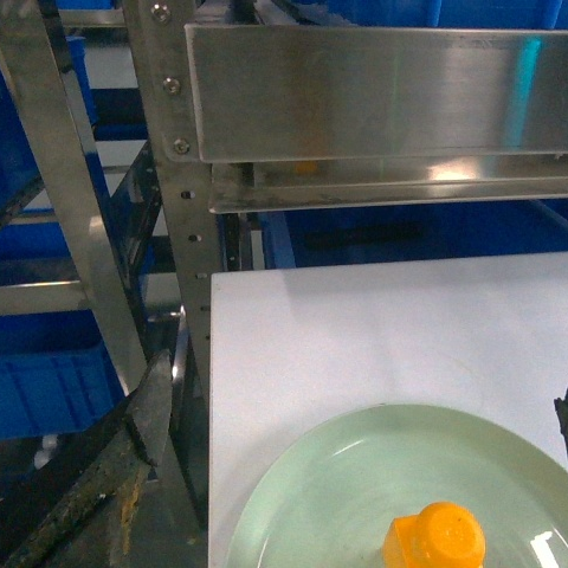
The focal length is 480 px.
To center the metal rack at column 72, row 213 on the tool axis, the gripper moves 0.21 m left and 0.07 m down.
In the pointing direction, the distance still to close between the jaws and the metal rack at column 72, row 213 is 0.30 m.
